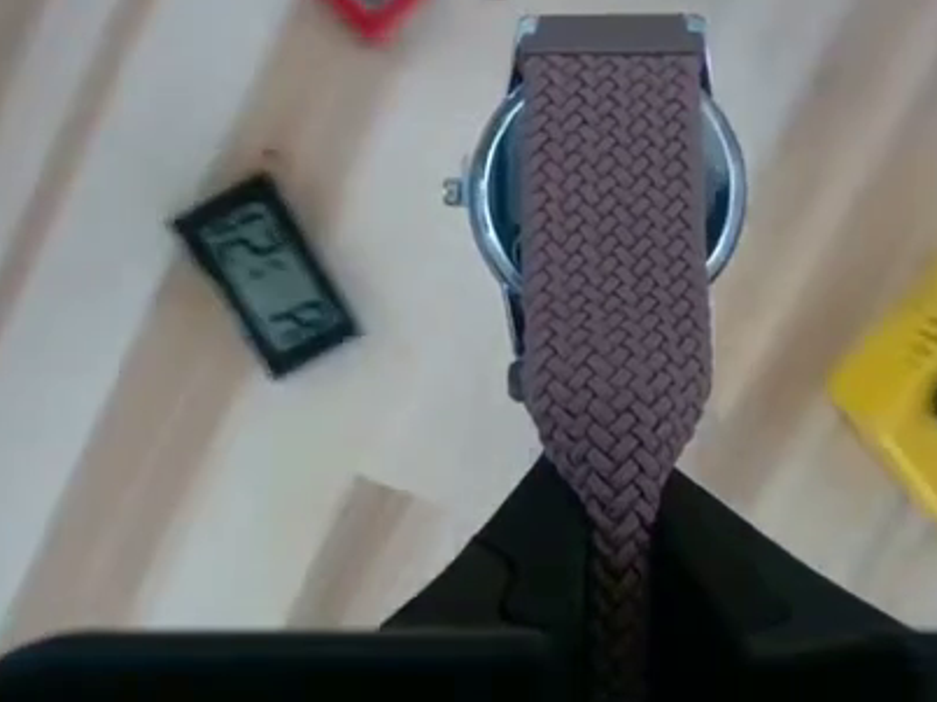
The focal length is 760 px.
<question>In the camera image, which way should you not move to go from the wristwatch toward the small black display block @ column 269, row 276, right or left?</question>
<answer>right</answer>
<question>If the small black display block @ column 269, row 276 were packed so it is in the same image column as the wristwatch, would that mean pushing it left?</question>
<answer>no</answer>
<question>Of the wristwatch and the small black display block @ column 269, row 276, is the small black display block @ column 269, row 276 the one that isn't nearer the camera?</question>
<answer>yes</answer>
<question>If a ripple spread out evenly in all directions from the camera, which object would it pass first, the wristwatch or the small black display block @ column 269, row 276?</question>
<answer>the wristwatch</answer>
